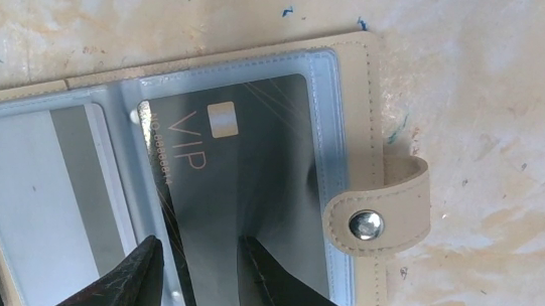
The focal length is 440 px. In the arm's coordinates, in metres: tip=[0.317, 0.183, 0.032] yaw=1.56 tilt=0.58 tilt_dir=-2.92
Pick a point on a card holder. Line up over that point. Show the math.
Card holder: pixel (189, 151)
Going straight down, the gripper lands at: (208, 225)
Gap right in the image ≈ -0.006 m
Gap up in the image ≈ 0.028 m
Image right, in the arm's axes = (cos(yaw), sin(yaw)) = (cos(1.56), sin(1.56)) = (0.011, 1.000)
Image up, in the arm's axes = (-sin(yaw), cos(yaw)) = (-1.000, 0.011)
Move = gap right × image right + gap up × image up = -0.006 × (0.011, 1.000) + 0.028 × (-1.000, 0.011) = (-0.028, -0.006) m
Goal = tip + move = (0.317, 0.183) + (-0.028, -0.006) = (0.289, 0.177) m
Length of the move = √((-0.028)² + (-0.006)²) = 0.029 m
Lined up before moving (within 0.02 m)? 0.029 ≥ 0.02, so no
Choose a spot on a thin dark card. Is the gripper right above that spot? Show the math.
Thin dark card: pixel (229, 135)
Going straight down, the gripper lands at: (208, 225)
Gap right in the image ≈ 0.008 m
Gap up in the image ≈ 0.035 m
Image right, in the arm's axes = (cos(yaw), sin(yaw)) = (cos(1.56), sin(1.56)) = (0.011, 1.000)
Image up, in the arm's axes = (-sin(yaw), cos(yaw)) = (-1.000, 0.011)
Move = gap right × image right + gap up × image up = 0.008 × (0.011, 1.000) + 0.035 × (-1.000, 0.011) = (-0.035, 0.008) m
Goal = tip + move = (0.317, 0.183) + (-0.035, 0.008) = (0.282, 0.191) m
Length of the move = √((-0.035)² + 0.008²) = 0.036 m
Lined up (within 0.02 m)? 0.036 ≥ 0.02, so no
